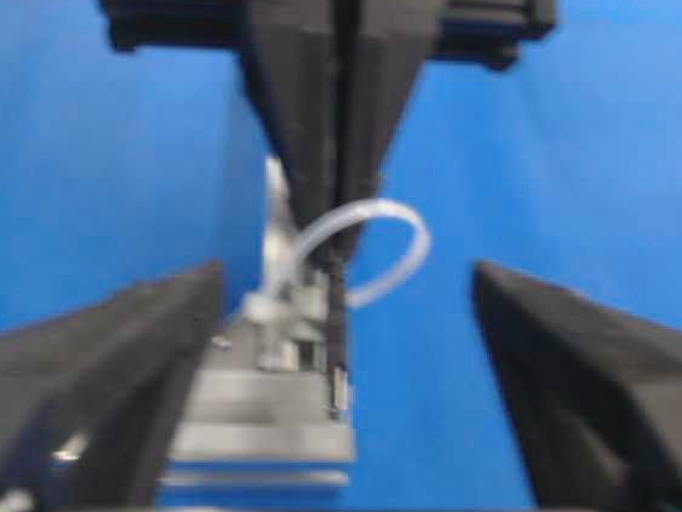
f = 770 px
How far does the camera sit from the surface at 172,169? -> ~329 millimeters
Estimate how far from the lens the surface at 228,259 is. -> ~303 millimeters
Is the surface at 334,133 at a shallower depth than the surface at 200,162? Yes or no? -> yes
